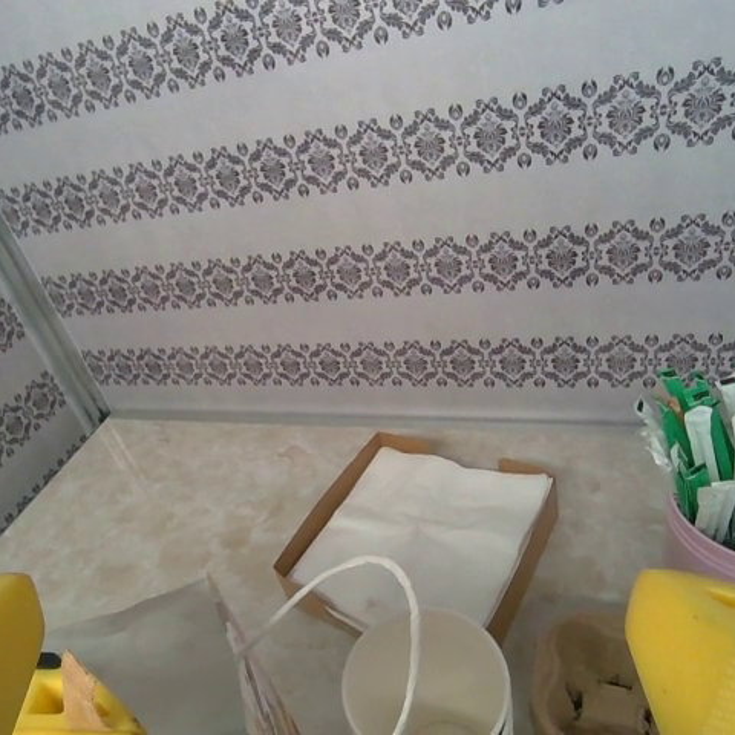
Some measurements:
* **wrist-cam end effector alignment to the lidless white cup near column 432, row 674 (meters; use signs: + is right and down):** +0.063, +0.256
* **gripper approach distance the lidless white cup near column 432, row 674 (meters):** 0.183
